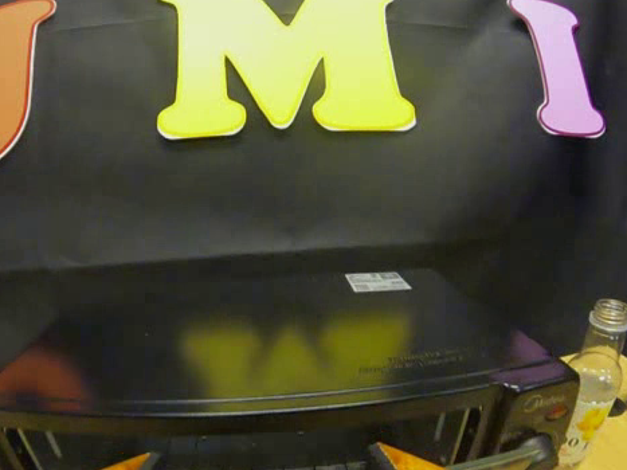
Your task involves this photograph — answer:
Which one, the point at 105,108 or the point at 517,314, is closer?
the point at 105,108

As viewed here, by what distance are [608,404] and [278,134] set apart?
0.47 meters

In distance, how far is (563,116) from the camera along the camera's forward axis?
1.889ft

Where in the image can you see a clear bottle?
(596, 379)

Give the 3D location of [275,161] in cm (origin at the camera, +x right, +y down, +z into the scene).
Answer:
(-4.3, -10.0, 50.5)

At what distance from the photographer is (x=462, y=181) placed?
553mm

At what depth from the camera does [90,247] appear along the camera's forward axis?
0.46m

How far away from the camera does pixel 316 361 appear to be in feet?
0.64

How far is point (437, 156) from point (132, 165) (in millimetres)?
382

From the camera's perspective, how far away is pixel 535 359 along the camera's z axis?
18.5 centimetres

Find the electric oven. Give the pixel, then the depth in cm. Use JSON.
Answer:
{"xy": [274, 379], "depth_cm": 17.8}

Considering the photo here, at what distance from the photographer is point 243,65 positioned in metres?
0.49

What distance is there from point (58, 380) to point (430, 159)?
503 mm

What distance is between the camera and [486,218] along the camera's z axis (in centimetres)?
56.4

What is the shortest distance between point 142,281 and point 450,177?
1.374 ft

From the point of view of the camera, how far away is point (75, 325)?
240 millimetres

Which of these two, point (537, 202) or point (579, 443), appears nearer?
point (579, 443)

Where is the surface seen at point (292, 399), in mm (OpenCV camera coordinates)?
(-8, 75, 160)

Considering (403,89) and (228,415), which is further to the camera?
(403,89)
